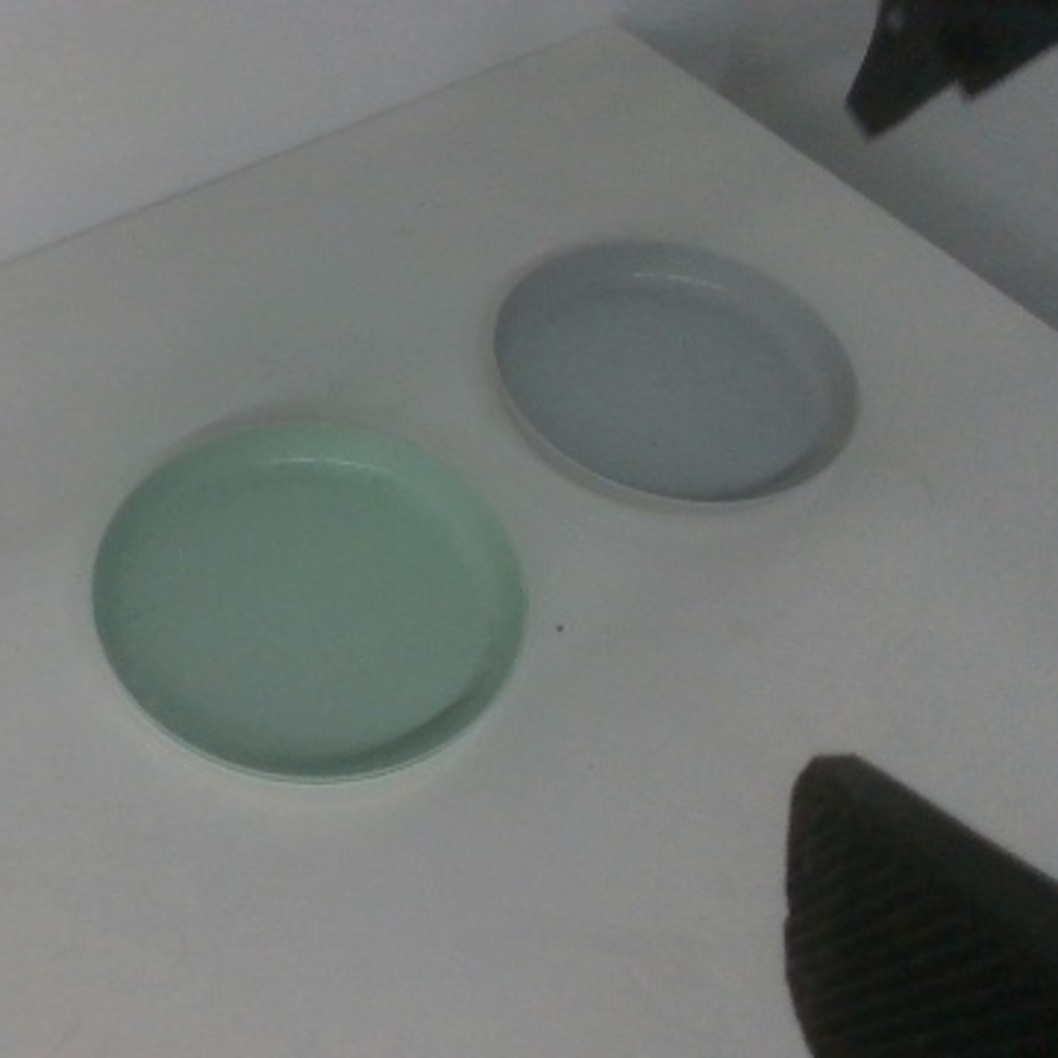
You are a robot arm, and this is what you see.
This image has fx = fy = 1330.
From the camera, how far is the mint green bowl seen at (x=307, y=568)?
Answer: Approx. 61.8 centimeters.
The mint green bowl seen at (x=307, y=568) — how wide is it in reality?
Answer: Approx. 19.1 centimeters.
